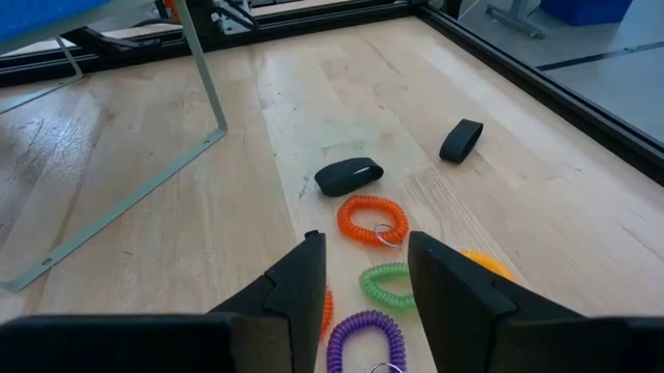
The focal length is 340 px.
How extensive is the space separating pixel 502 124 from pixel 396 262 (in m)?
0.208

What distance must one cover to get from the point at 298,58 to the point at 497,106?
286 millimetres

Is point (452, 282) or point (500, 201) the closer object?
point (452, 282)

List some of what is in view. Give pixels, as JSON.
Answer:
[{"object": "green ring", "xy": [386, 285]}, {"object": "purple ring", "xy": [365, 337]}, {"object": "orange ring", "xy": [372, 220]}]

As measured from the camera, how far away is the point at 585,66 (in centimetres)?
214.7

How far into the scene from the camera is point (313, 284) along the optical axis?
0.253 feet

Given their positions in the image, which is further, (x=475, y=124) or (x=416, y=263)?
(x=475, y=124)

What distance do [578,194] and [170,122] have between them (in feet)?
1.380

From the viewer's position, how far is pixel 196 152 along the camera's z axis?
13.60 inches

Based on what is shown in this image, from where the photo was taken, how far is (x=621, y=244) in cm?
23.7

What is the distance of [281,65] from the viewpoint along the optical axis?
48.3 centimetres

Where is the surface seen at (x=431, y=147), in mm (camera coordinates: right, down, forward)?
(96, -41, 329)

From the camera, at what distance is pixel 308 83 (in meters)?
0.440

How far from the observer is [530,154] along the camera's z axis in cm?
31.2

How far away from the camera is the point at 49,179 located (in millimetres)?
330

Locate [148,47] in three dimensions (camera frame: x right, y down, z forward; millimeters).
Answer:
(-286, -220, 512)

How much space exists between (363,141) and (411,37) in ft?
0.900

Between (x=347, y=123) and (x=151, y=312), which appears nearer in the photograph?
(x=151, y=312)
